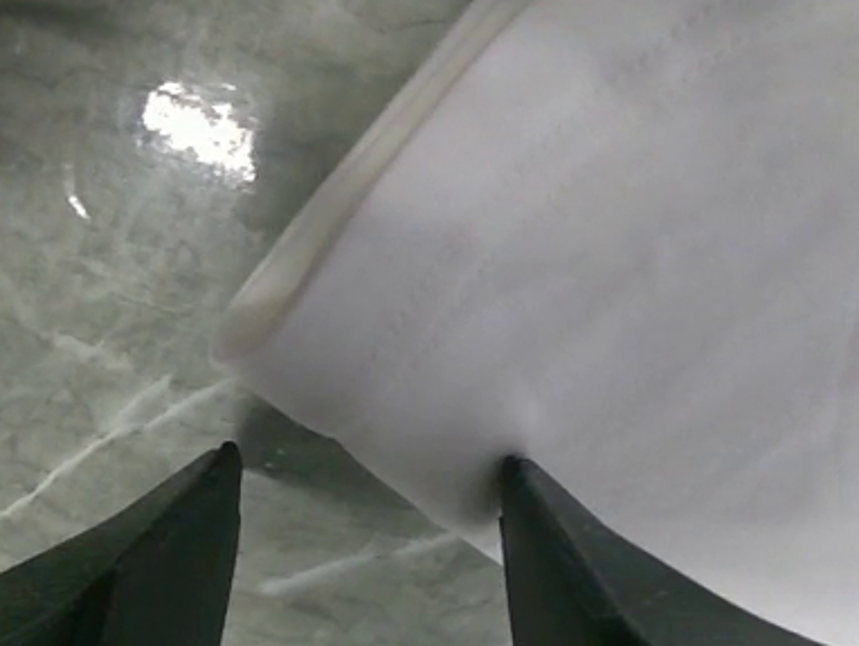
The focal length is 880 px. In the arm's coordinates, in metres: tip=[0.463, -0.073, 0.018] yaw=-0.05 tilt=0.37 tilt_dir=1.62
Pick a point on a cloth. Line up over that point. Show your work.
Cloth: pixel (749, 244)
Where the gripper would land: (371, 456)
Gap right in the image: about 0.057 m
Gap up in the image: about 0.042 m
Image right, in the arm's axes = (cos(yaw), sin(yaw)) = (cos(-0.05), sin(-0.05)) = (0.999, -0.050)
Image up, in the arm's axes = (-sin(yaw), cos(yaw)) = (0.050, 0.999)
Move = gap right * image right + gap up * image up = 0.057 * (0.999, -0.050) + 0.042 * (0.050, 0.999) = (0.059, 0.039) m
Goal = tip + move = (0.463, -0.073) + (0.059, 0.039) = (0.522, -0.034) m
Length of the move = sqrt(0.059^2 + 0.039^2) = 0.071 m
Lined up already (within 0.02 m)? 0.071 >= 0.02, so no
